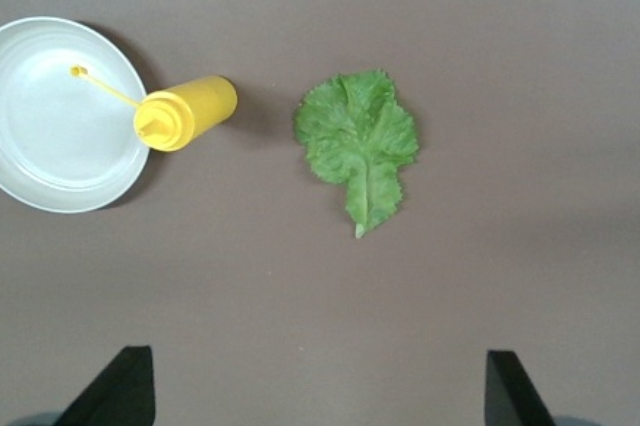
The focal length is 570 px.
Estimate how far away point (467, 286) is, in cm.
61.1
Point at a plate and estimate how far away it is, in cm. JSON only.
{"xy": [51, 139], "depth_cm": 58.9}
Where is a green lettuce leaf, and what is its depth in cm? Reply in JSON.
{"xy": [356, 133], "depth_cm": 56.4}
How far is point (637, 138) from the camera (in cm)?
56.6
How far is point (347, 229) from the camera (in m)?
0.603
